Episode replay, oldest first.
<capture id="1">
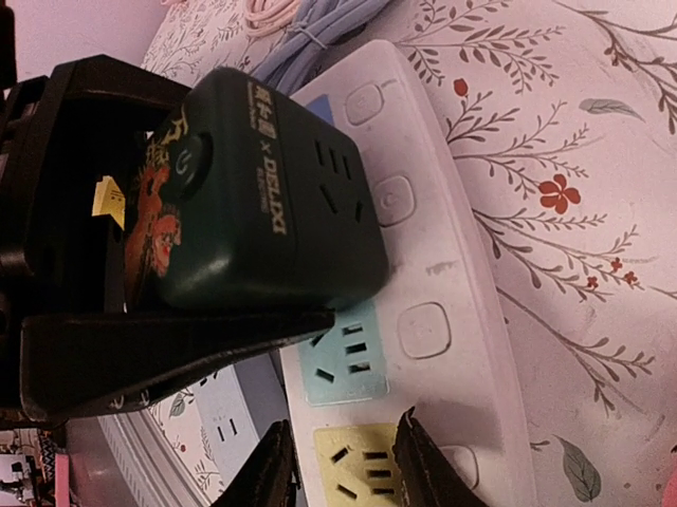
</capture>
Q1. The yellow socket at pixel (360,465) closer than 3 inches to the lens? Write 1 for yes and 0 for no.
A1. 0

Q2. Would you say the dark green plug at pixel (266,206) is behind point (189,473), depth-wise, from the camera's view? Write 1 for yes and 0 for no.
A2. 0

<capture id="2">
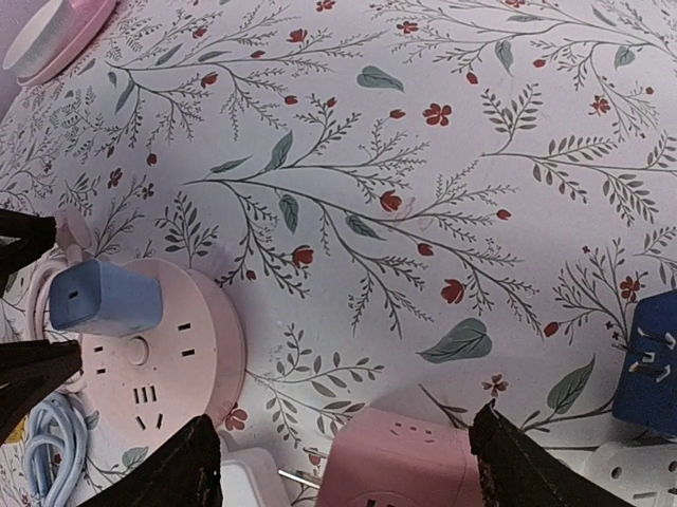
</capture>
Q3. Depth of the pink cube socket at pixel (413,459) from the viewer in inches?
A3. 3.8 inches

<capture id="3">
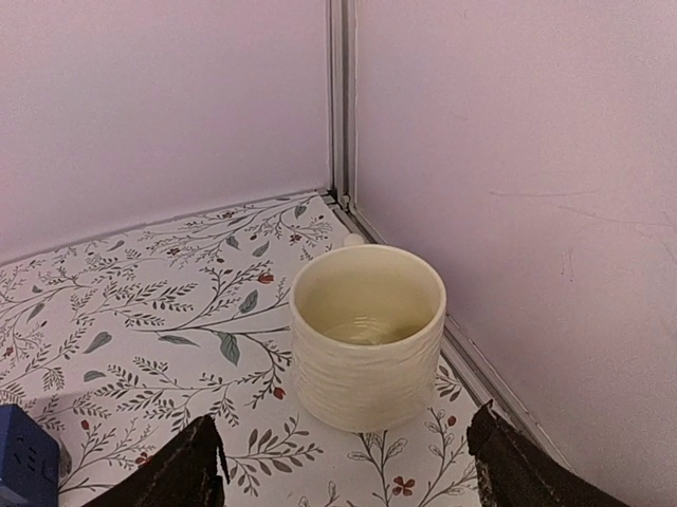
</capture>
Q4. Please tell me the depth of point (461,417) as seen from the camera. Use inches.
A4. 8.5 inches

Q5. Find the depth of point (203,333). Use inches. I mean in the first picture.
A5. 2.9 inches

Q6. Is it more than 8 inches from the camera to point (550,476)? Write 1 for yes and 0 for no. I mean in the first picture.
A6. 0

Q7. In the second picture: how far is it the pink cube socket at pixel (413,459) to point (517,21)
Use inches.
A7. 10.6 inches

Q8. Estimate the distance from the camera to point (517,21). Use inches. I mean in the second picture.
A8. 7.8 inches

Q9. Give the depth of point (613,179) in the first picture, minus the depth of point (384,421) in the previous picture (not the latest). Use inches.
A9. -1.5 inches

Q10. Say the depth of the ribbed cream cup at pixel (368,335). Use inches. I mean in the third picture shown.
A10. 10.7 inches

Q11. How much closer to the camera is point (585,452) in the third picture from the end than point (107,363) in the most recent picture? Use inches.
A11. 6.5 inches

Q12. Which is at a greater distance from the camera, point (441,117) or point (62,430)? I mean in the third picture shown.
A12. point (441,117)

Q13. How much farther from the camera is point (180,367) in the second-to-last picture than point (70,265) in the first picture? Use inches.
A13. 2.6 inches

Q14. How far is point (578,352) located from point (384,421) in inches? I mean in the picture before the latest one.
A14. 3.9 inches

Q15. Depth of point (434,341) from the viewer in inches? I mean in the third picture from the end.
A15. 3.8 inches

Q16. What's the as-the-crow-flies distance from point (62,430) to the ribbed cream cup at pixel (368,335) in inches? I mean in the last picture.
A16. 10.0 inches

